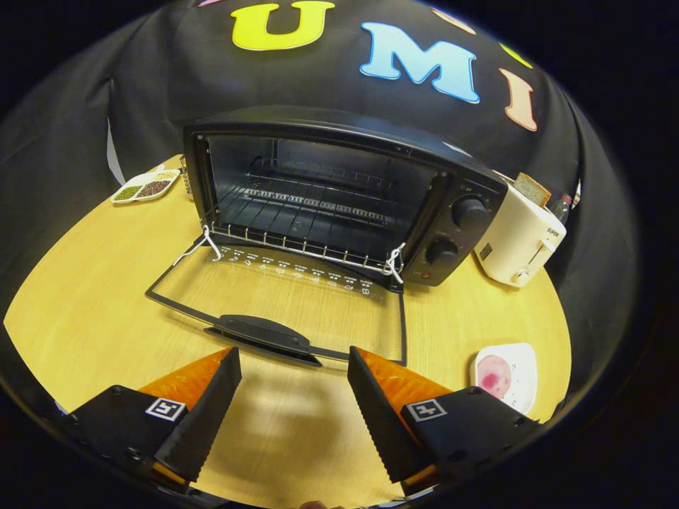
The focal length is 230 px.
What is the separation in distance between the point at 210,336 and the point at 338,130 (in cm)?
25.9

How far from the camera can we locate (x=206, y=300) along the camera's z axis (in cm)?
23.0

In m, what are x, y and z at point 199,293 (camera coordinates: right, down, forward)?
(-0.169, 0.055, 0.237)

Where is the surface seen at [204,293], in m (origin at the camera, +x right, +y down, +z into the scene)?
(-0.163, 0.055, 0.238)

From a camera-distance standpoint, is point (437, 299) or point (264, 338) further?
point (437, 299)

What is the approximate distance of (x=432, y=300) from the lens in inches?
11.90

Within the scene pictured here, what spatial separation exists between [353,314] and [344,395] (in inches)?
4.35

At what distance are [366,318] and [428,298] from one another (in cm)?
10.6

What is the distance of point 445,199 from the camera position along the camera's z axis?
0.20 meters

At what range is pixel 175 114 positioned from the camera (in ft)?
1.47

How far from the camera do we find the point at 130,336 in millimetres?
158

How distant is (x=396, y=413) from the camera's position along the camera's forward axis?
0.07m

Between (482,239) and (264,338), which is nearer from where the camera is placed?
(264,338)

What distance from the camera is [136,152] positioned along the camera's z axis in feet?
1.60

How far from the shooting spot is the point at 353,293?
288 millimetres

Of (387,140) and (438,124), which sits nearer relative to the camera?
(387,140)

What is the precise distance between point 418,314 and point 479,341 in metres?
0.11
